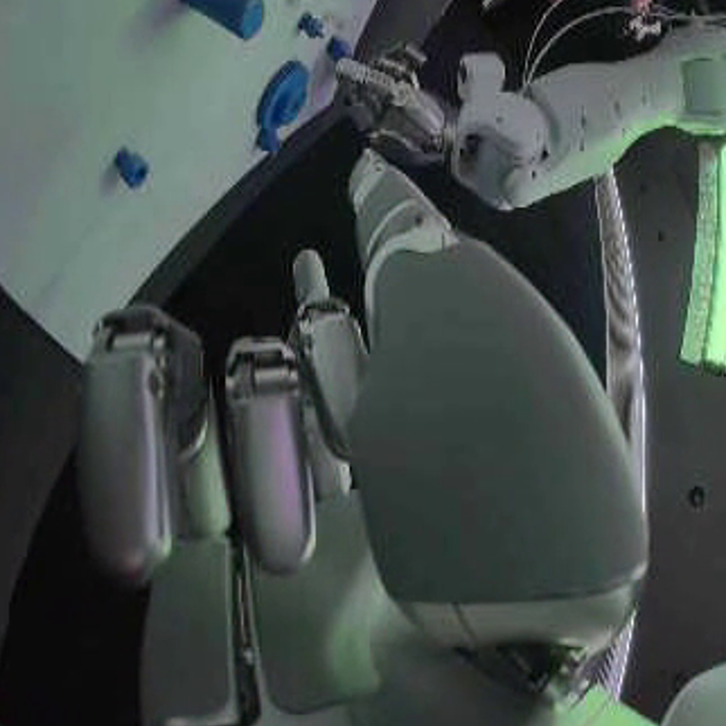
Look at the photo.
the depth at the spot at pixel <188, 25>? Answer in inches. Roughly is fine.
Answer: 4
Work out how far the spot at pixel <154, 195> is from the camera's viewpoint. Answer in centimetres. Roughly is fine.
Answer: 17
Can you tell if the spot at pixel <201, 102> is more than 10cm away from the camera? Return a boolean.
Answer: true
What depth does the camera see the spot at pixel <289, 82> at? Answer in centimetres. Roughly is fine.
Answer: 21
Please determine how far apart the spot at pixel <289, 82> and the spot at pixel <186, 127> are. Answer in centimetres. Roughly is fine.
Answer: 11
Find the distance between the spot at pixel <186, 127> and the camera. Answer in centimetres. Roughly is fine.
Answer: 15
